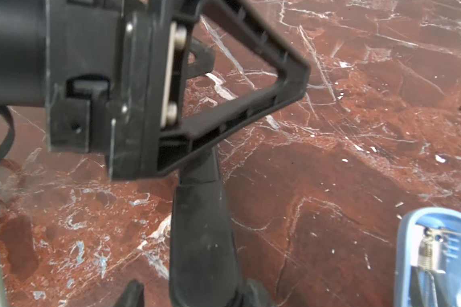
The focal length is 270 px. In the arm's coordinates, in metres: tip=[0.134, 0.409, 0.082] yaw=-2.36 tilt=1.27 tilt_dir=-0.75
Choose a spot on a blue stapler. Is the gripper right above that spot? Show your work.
Blue stapler: pixel (439, 250)
Where the gripper would land: (187, 292)
Error right in the image ≈ 0.114 m
Error up in the image ≈ 0.022 m
Image right, in the arm's axes = (cos(yaw), sin(yaw)) = (cos(-2.36), sin(-2.36)) = (-0.710, -0.704)
Image up, in the arm's axes = (-sin(yaw), cos(yaw)) = (0.704, -0.710)
Move = error right · image right + error up · image up = 0.114 · (-0.710, -0.704) + 0.022 · (0.704, -0.710) = (-0.065, -0.096) m
Goal = tip + move = (0.134, 0.409) + (-0.065, -0.096) = (0.069, 0.313) m
Distance to move = √((-0.065)² + (-0.096)²) = 0.116 m
Lined up (within 0.02 m)? 0.116 ≥ 0.02, so no
